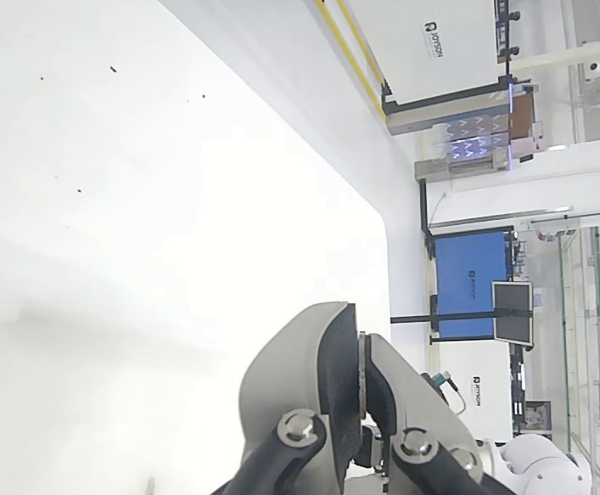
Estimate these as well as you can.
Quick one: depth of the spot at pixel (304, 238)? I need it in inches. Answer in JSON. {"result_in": 20}
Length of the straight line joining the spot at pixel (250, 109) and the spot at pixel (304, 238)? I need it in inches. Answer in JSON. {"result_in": 6}
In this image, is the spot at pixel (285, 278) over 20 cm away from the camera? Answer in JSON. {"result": true}
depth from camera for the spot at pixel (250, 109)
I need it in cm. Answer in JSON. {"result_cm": 45}
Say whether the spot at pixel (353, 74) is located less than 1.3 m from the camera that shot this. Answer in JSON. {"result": false}
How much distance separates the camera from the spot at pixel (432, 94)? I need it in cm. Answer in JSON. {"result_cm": 354}
